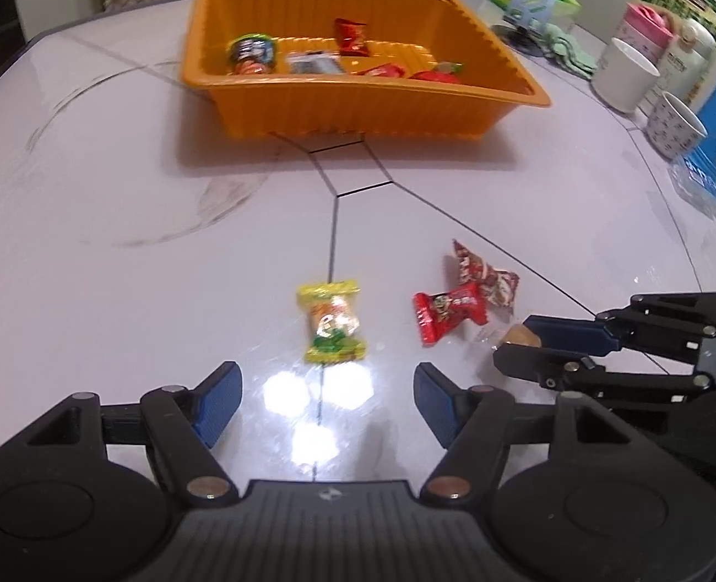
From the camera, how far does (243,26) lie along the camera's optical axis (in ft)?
1.10

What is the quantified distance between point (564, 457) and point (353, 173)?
250mm

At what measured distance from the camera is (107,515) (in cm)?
4.7

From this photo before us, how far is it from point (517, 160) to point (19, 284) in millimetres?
397

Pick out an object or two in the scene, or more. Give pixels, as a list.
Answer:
- clear-wrapped brown candy [516, 335]

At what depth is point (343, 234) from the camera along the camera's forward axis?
256 millimetres

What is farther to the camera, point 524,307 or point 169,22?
point 169,22

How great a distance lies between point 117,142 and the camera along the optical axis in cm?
25.6

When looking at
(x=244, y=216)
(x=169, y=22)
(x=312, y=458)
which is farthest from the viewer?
(x=169, y=22)

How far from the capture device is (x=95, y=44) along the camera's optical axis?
317 mm

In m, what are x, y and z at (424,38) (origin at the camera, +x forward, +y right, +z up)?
(0.391, 0.079, 0.279)

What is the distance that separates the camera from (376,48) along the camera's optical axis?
38.0 cm

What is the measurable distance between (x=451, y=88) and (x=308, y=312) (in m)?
0.18

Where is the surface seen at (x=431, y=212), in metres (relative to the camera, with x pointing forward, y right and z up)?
(0.280, 0.052, 0.055)

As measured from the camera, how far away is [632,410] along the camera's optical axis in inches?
5.25

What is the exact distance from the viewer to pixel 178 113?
28.2cm

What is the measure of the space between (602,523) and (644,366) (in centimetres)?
28.0

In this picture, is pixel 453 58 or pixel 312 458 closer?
pixel 312 458
